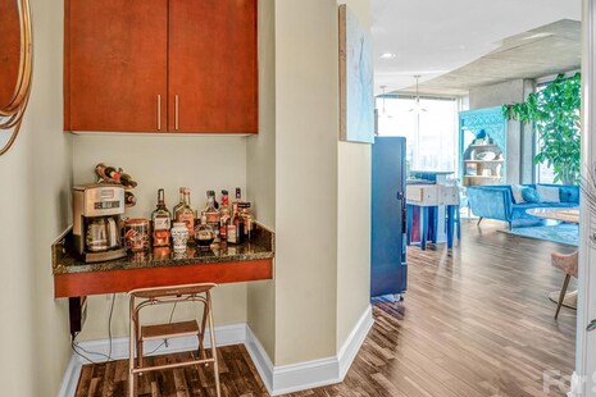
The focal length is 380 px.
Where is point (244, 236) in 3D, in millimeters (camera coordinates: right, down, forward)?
(-342, 229, 2380)

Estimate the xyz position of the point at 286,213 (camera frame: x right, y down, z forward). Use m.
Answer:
(-0.07, 0.08, 2.19)

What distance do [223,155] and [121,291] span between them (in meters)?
1.14

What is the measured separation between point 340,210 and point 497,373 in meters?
1.40

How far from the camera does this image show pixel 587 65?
2064 mm

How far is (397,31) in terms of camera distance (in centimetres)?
439

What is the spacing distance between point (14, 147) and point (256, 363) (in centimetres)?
189

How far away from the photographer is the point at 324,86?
2223 millimetres

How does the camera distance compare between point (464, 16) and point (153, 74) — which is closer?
point (153, 74)

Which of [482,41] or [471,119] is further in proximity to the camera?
[471,119]

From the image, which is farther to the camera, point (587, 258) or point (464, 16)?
point (464, 16)

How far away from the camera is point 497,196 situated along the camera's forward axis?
710cm

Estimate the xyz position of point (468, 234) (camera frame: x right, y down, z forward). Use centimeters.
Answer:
(286, 59, 687)

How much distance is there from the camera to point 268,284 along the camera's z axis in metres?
2.33

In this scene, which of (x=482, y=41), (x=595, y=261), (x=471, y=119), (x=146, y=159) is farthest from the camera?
(x=471, y=119)

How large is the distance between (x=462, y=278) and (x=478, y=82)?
5.53m

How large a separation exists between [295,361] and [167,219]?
1118 mm

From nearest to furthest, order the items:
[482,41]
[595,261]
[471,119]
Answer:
[595,261]
[482,41]
[471,119]

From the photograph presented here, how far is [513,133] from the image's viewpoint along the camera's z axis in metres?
8.19

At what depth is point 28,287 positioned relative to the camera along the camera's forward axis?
1438mm

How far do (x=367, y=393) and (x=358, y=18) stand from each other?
2.40 m

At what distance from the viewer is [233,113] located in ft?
7.57

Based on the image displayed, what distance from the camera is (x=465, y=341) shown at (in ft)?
9.71
